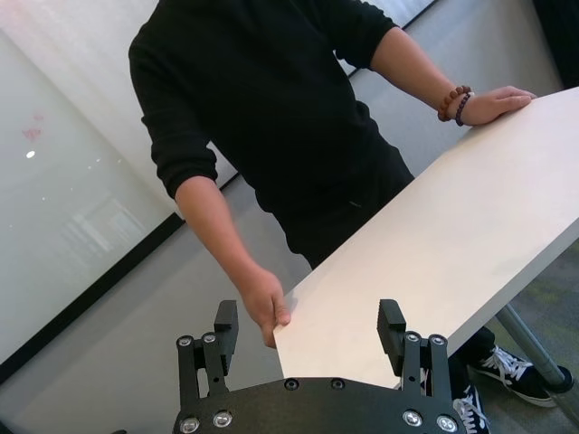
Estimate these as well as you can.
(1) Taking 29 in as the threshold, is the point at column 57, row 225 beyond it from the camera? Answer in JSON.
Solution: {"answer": true}
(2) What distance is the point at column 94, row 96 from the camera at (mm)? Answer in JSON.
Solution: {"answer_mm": 1212}
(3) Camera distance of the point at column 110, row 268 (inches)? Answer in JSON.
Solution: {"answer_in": 51.5}
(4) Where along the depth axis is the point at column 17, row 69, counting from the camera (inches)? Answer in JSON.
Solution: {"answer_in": 45.5}
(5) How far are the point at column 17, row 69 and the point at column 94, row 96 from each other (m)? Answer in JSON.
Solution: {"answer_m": 0.239}
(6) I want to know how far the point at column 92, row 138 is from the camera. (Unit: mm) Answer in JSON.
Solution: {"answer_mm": 1237}
